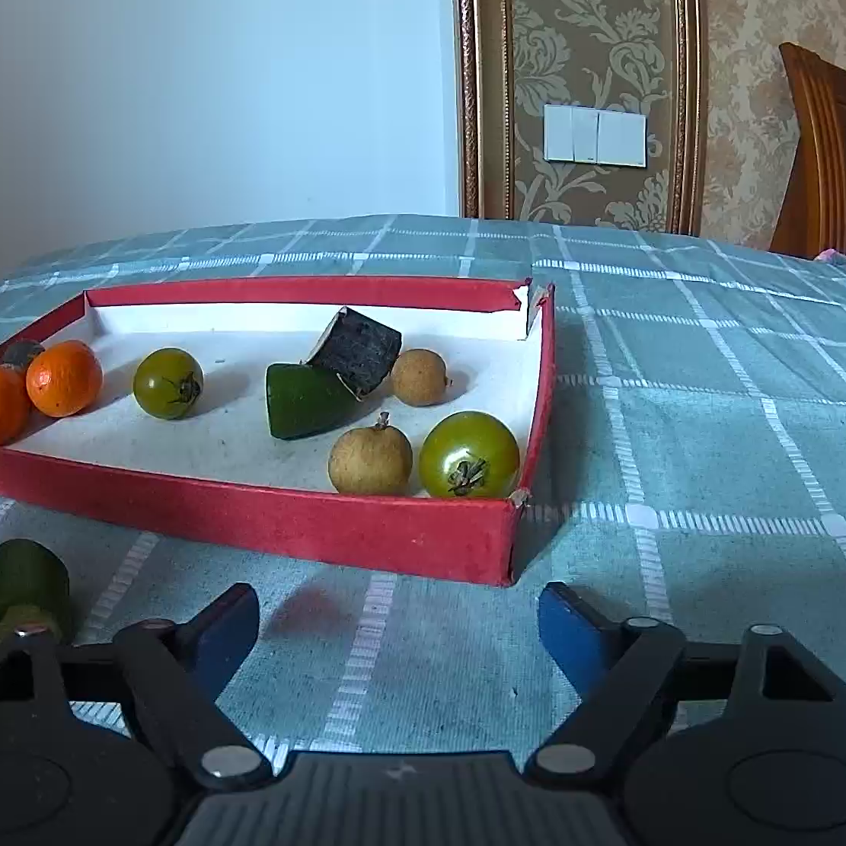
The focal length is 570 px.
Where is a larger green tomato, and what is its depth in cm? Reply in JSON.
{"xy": [468, 454], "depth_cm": 18.0}
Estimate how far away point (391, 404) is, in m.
0.26
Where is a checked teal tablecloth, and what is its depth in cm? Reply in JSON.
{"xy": [748, 445], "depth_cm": 22.5}
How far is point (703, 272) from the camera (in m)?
0.43
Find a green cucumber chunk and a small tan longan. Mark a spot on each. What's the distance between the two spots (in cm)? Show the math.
Green cucumber chunk: pixel (303, 401), depth ~ 22.8 cm
Small tan longan: pixel (419, 377), depth ~ 24.5 cm
Offset in the image plane ~ 4.9 cm
Depth offset = 24.5 - 22.8 = 1.7 cm
Total distance = sqrt(offset in the image plane**2 + depth offset**2) = sqrt(4.9**2 + 1.7**2) = 5.2 cm
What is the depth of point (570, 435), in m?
0.24
